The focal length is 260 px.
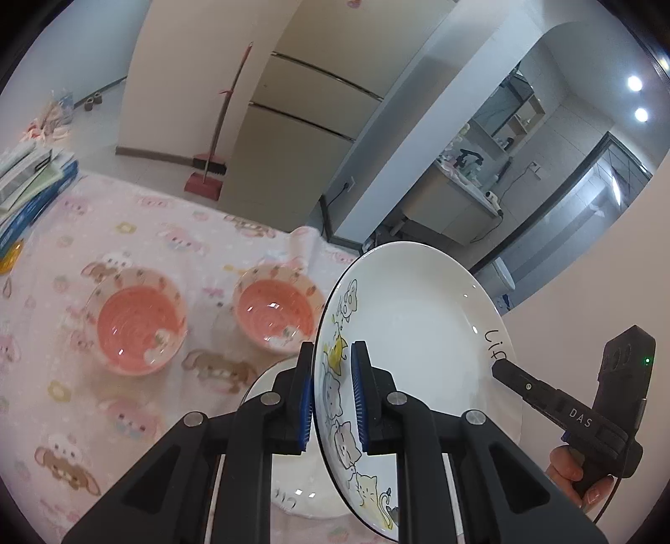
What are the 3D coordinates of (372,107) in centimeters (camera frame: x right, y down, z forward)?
(16.5, -76.2, 92.3)

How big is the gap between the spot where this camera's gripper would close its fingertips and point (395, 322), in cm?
5.9

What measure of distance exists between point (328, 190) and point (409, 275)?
1799 millimetres

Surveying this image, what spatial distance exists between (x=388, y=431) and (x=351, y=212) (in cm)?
153.7

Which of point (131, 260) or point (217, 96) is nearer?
point (131, 260)

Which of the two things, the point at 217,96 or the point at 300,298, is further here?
the point at 217,96

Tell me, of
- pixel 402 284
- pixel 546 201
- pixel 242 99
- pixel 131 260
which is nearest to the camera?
pixel 402 284

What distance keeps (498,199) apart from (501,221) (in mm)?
212

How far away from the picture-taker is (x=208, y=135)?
1.256 m

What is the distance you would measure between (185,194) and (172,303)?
4.535 ft

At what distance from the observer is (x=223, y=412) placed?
239 mm

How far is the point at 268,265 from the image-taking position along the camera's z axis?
0.323m

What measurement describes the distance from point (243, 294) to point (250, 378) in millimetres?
103

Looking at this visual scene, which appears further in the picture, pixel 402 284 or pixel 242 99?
pixel 242 99

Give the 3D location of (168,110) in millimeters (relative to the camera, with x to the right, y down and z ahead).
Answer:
(-1003, -1043, 1048)

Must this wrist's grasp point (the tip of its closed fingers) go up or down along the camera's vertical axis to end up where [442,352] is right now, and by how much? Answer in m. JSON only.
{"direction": "down", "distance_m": 0.021}

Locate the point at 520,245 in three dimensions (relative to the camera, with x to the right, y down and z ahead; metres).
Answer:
(2.298, -0.462, 2.563)

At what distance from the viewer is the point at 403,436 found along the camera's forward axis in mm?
62

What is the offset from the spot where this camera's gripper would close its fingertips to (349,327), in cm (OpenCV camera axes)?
(0.8, -1.0, 0.9)

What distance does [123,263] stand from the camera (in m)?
0.265

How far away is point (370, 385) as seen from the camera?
0.284ft

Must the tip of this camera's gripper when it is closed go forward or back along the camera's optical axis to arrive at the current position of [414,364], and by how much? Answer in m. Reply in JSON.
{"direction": "forward", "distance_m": 0.039}

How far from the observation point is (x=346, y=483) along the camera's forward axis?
0.080 m

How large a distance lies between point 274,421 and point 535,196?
2239 millimetres

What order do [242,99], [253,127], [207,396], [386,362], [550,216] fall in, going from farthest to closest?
[550,216], [242,99], [253,127], [207,396], [386,362]

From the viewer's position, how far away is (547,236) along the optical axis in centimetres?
230.7

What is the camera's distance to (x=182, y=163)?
4.509 ft
